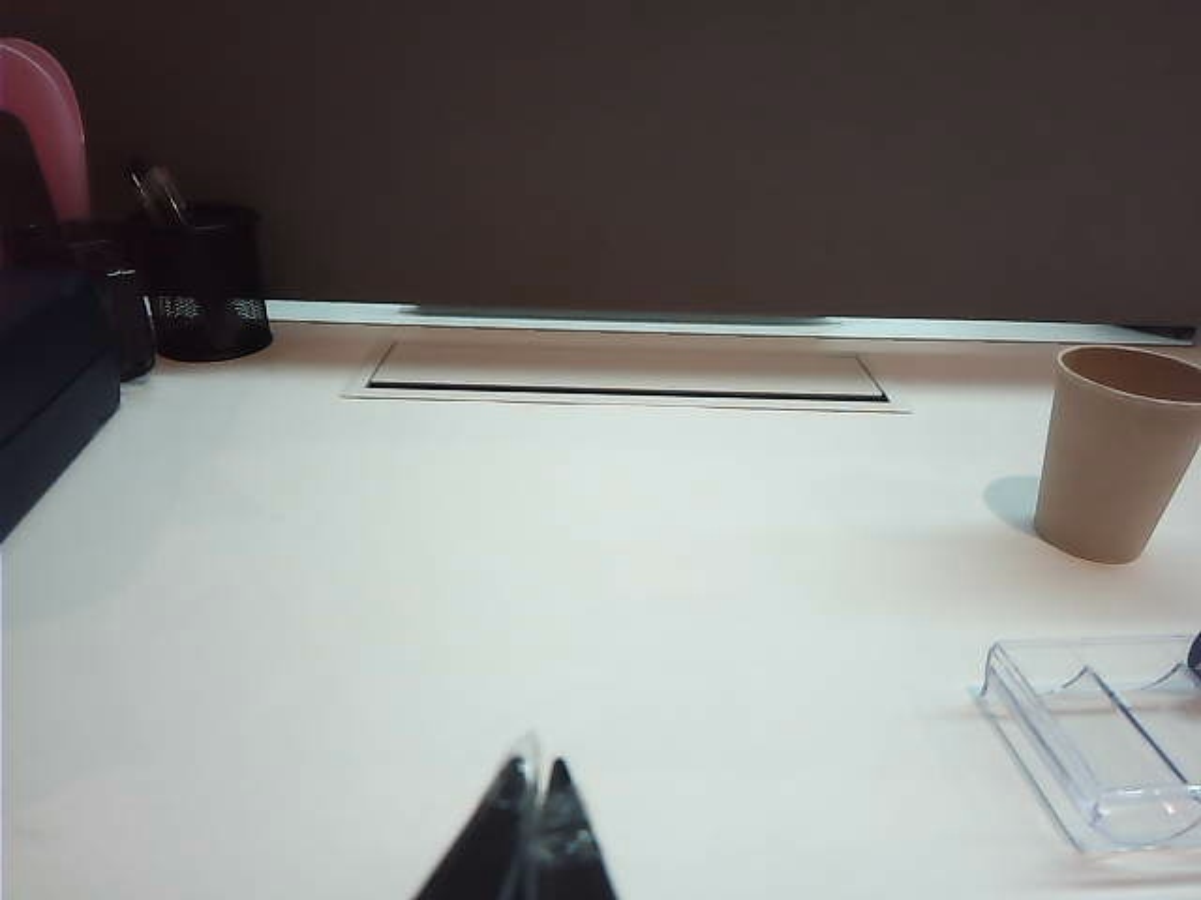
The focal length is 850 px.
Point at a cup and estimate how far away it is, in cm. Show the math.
Location: (1115, 456)
Endpoints: (1107, 563), (1134, 349)
Size in pixels = √((1134 − 1107)² + (563 − 349)²) = 216 px
Physical size ≈ 11.0 cm
Depth = focal length × physical size ÷ size in pixels = 850 × 11.0 ÷ 216 = 43.3 cm
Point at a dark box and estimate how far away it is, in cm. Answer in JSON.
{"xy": [47, 375], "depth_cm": 44.5}
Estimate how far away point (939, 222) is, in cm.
66.6
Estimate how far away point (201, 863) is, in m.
0.260
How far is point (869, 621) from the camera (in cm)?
37.7
